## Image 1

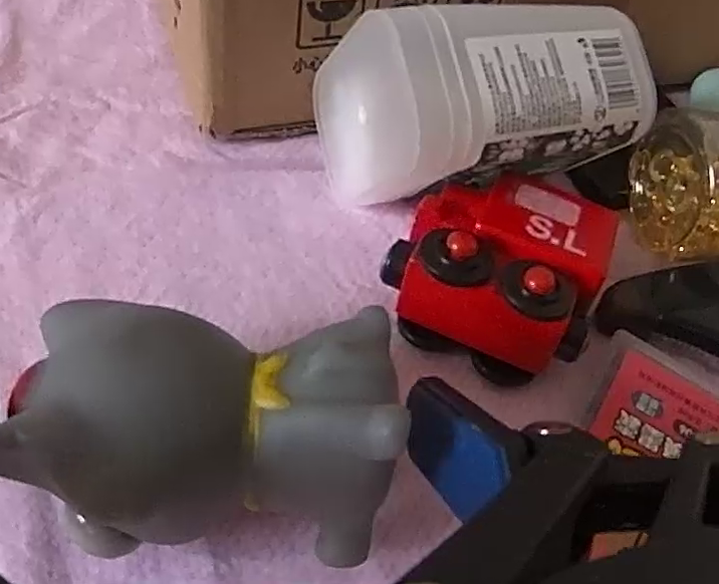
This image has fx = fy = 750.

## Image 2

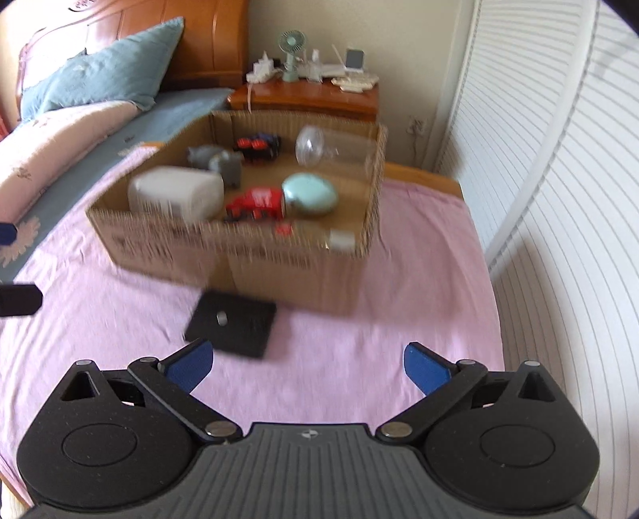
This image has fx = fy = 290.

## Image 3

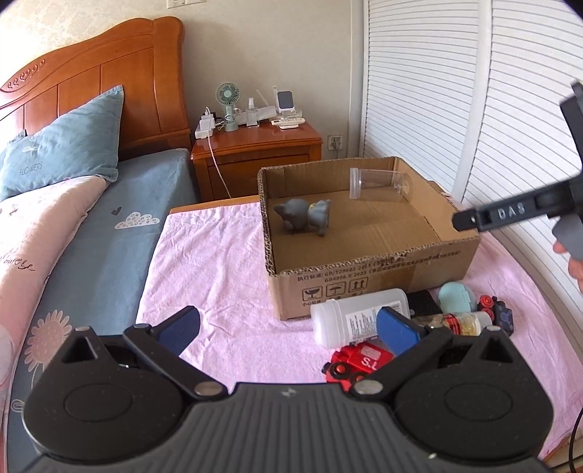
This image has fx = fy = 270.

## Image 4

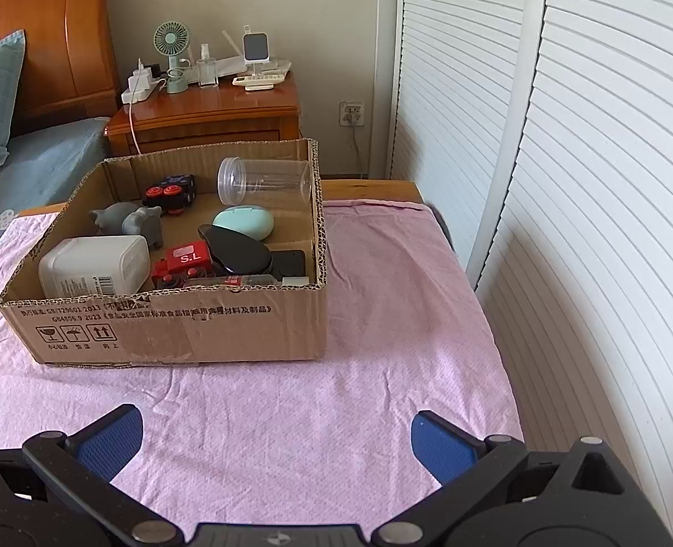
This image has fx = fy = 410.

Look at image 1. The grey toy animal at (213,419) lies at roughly 12.1 cm from the camera.
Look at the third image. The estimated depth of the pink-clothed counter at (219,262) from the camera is 36.4 cm.
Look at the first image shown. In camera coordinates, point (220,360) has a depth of 12.6 cm.
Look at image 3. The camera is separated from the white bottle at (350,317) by 21.9 cm.
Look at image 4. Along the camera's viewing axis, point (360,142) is 141.8 cm out.
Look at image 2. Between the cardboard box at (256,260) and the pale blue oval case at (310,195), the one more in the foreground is the cardboard box.
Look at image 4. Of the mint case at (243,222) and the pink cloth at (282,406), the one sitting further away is the mint case.
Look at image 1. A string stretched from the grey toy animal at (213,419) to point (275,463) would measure 1.3 cm.
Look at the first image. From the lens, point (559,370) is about 19.0 cm away.
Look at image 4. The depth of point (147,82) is 96.6 cm.
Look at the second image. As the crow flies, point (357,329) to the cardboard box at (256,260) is 9.7 cm.
